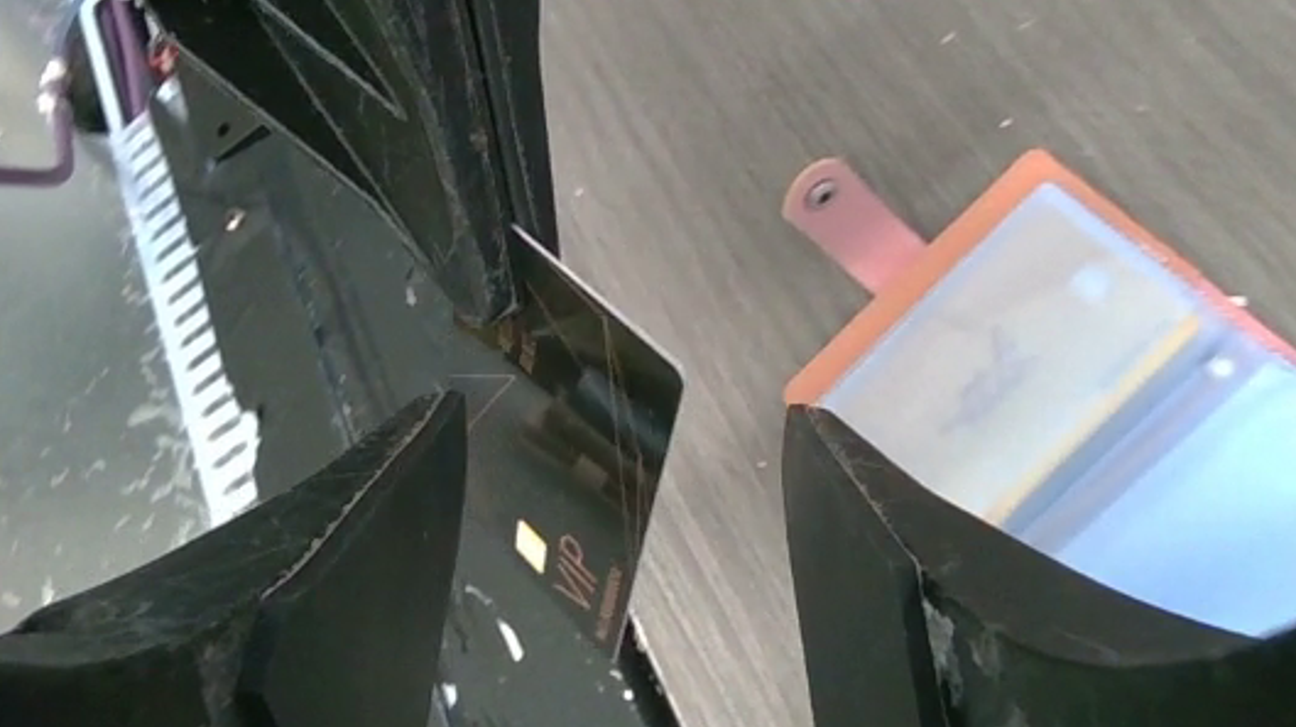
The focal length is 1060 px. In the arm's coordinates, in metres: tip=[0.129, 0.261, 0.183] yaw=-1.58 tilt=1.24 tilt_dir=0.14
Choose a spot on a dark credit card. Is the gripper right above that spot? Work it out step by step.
Dark credit card: pixel (584, 446)
Where the gripper would land: (642, 433)
Gap right in the picture ≈ -0.015 m
Gap up in the picture ≈ 0.002 m
Picture right, in the arm's axes = (cos(yaw), sin(yaw)) = (cos(-1.58), sin(-1.58)) = (-0.009, -1.000)
Picture up, in the arm's axes = (-sin(yaw), cos(yaw)) = (1.000, -0.009)
Move = gap right × picture right + gap up × picture up = -0.015 × (-0.009, -1.000) + 0.002 × (1.000, -0.009) = (0.002, 0.015) m
New position = tip + move = (0.129, 0.261) + (0.002, 0.015) = (0.131, 0.276) m
Distance to move = √(0.002² + 0.015²) = 0.015 m
Lined up (within 0.02 m)? 0.015 < 0.02, so yes
